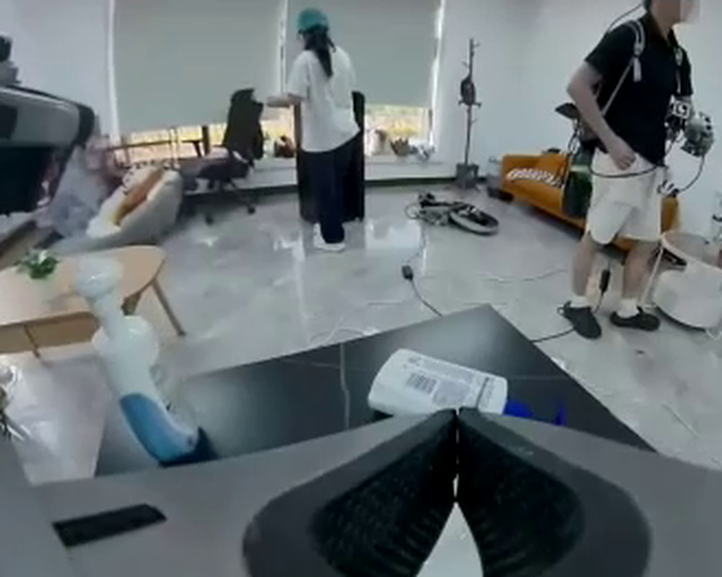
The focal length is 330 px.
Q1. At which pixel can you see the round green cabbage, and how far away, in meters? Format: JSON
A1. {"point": null, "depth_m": null}

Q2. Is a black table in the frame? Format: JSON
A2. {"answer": true}

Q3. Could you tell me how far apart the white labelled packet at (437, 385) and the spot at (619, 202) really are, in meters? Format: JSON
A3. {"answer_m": 1.34}

